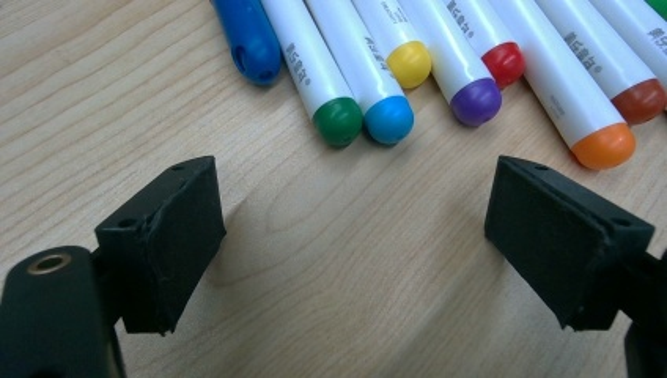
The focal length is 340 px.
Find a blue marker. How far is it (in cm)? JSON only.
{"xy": [249, 32], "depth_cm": 11.3}
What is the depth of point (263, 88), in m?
0.12
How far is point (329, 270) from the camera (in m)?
0.10
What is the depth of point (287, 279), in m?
0.10
